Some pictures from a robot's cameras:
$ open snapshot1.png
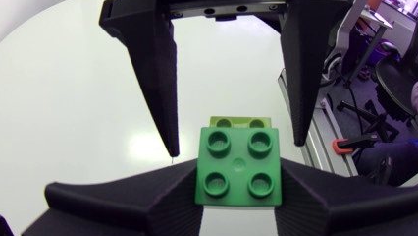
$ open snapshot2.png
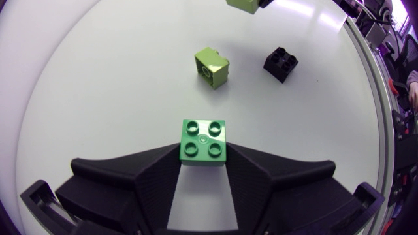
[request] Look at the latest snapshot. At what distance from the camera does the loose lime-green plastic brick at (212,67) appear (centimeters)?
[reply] 13.4 centimetres.
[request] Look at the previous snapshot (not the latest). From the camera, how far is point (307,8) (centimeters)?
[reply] The depth is 9.6 centimetres.
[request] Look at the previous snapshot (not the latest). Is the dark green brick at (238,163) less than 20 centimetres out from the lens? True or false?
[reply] true
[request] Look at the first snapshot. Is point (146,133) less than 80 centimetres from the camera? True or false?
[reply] true
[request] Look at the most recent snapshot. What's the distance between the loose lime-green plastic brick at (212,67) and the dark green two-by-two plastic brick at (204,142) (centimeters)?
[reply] Roughly 7.0 centimetres in a straight line.
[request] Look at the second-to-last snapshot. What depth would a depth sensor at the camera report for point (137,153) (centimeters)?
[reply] Maybe 33.6 centimetres.
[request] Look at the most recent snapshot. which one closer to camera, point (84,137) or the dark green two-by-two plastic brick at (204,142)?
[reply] Pretty sure it's the dark green two-by-two plastic brick at (204,142).
